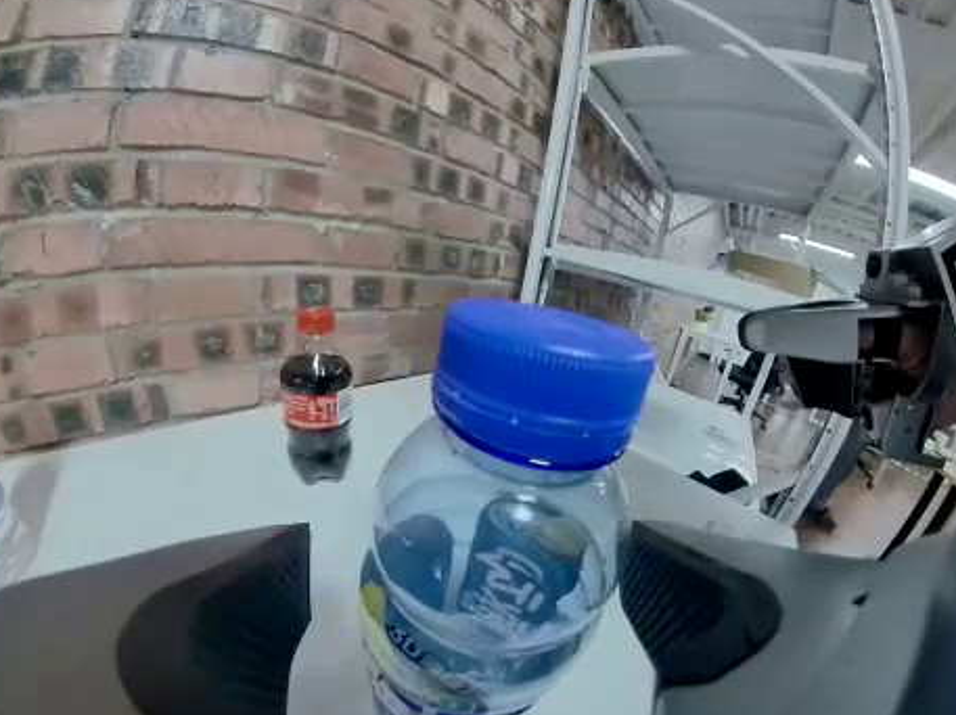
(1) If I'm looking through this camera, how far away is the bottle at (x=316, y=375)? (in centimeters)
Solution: 23.3 cm, roughly.
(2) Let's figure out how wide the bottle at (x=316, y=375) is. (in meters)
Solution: It's about 0.054 m across.
